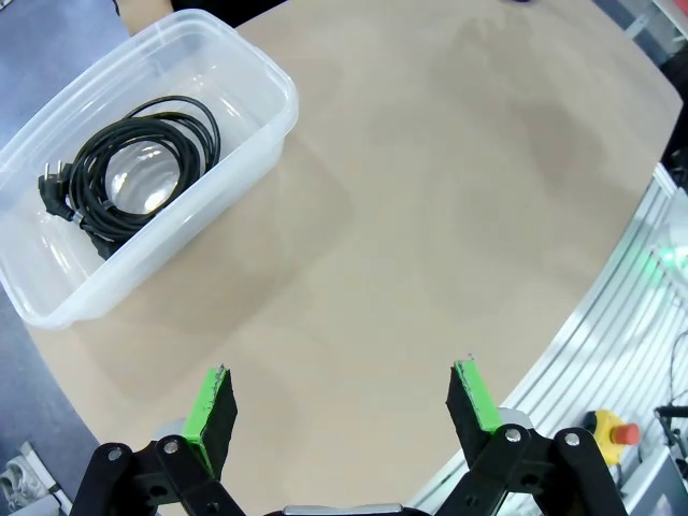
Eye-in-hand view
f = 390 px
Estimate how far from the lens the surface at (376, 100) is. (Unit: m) The depth is 0.468 m.
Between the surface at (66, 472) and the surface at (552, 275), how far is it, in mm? Somewhere around 1644 mm.
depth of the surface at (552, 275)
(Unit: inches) I'd estimate 17.5 in.
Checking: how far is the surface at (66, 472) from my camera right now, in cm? Depth: 105.1 cm.
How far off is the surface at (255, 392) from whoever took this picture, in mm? Estimated at 379 mm.
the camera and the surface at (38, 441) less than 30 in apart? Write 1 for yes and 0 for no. 0
